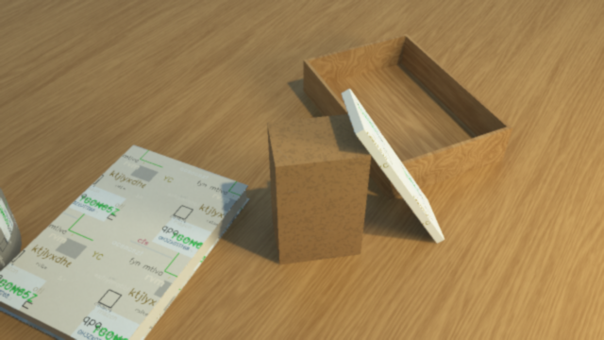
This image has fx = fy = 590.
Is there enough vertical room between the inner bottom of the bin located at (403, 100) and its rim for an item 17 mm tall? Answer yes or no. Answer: Yes
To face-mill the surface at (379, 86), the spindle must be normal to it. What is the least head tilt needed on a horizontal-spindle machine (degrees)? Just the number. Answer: 90
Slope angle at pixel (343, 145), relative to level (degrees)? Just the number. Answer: 0
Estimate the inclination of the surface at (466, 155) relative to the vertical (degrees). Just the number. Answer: 0
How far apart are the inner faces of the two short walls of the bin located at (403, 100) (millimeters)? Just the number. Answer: 171
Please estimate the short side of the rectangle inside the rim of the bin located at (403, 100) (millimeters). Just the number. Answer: 117
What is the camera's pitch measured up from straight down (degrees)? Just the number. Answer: 46
